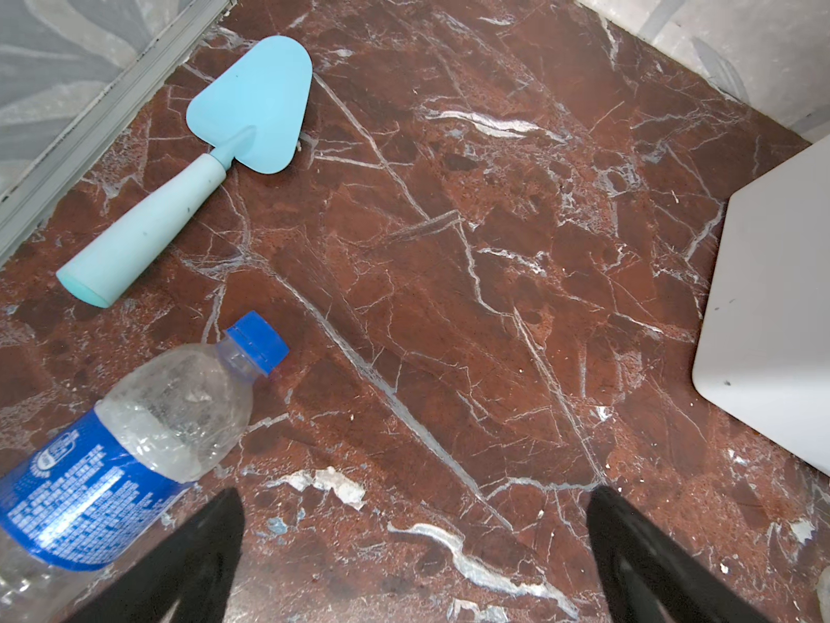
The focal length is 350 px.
- Determine whether the gripper lies to the right or left of the blue cap at <257, 338> in image coordinates.
- right
- Assuming the light-blue plastic trowel does not move, does the gripper need to slide leftward to line up with it?
- yes
- To place the light-blue plastic trowel at the blue cap at <257, 338>, would a person move it down or up in the picture?
- down
- Would the gripper's fingertips be short of the light-blue plastic trowel after a 9.4 cm push forward?
- yes
